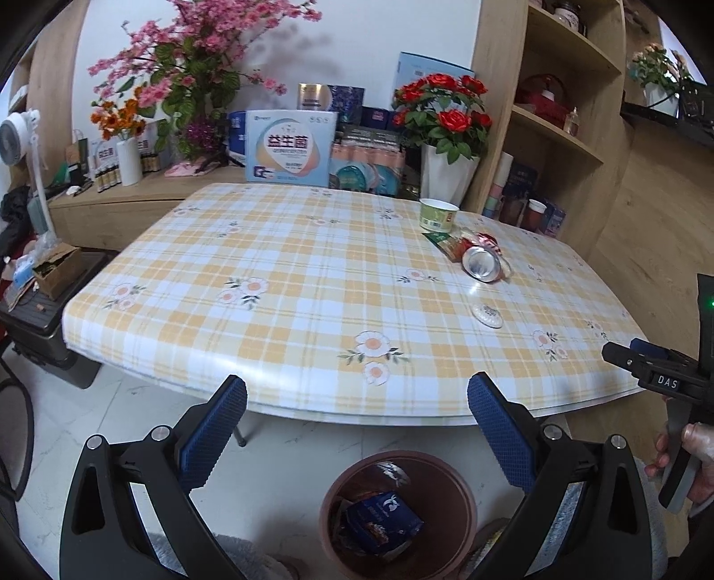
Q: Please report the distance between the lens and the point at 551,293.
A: 45.5cm.
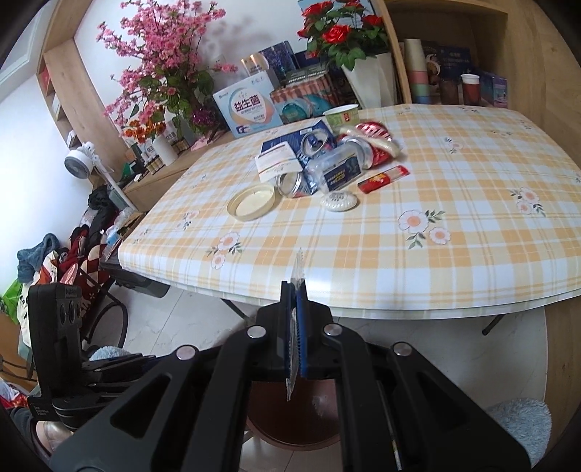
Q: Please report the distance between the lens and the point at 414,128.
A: 40.2cm.
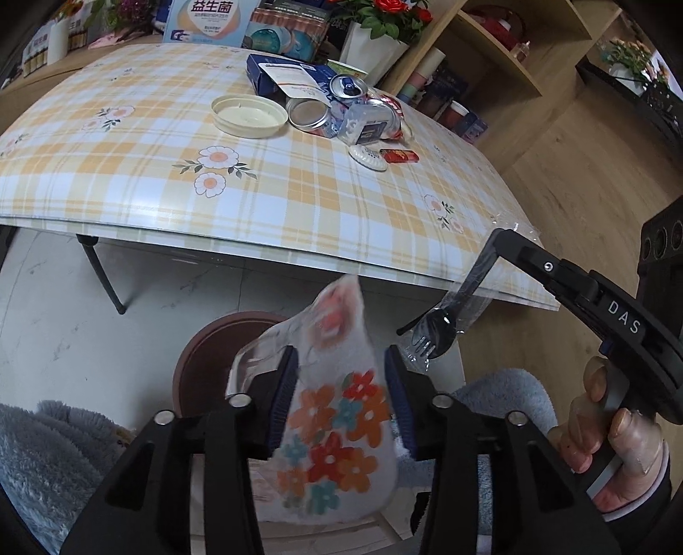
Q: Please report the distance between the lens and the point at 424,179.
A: 35.1cm.
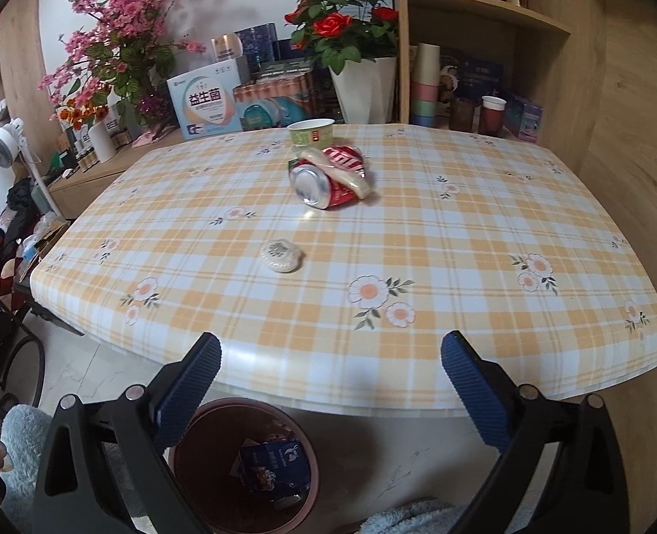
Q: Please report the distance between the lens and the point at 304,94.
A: 58.7cm.
